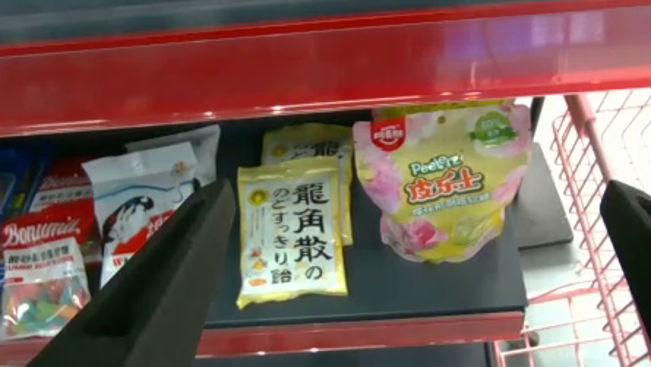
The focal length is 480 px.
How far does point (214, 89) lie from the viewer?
0.218m

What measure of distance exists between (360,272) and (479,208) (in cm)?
16.7

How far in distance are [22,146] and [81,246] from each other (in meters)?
0.225

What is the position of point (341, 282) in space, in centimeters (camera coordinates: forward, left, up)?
(56.2, -1.9, -11.8)

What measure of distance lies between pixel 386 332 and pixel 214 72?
1.385 ft

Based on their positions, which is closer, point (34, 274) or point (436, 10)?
point (436, 10)

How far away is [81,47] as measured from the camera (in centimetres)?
21.5

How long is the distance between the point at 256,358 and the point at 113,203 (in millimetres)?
455

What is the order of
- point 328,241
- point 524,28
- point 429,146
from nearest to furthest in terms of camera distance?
1. point 524,28
2. point 429,146
3. point 328,241

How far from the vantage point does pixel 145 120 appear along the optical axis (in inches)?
9.01

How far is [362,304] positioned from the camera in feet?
1.821

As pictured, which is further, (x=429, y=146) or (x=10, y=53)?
(x=429, y=146)

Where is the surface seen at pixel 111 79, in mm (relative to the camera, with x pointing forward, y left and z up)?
(220, 91, 44)

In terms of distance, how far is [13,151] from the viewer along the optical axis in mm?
743

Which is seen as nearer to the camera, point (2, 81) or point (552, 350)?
point (2, 81)

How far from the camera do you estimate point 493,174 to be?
0.462 metres

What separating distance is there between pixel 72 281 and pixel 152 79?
0.490 meters

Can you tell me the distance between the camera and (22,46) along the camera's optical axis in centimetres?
21.8

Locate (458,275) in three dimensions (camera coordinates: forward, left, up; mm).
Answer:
(555, -158, -110)

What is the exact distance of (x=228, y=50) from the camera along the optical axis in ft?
0.685

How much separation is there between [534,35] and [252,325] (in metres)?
0.472

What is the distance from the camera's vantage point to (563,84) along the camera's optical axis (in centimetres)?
20.3

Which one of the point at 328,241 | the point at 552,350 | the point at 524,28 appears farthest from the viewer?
the point at 552,350
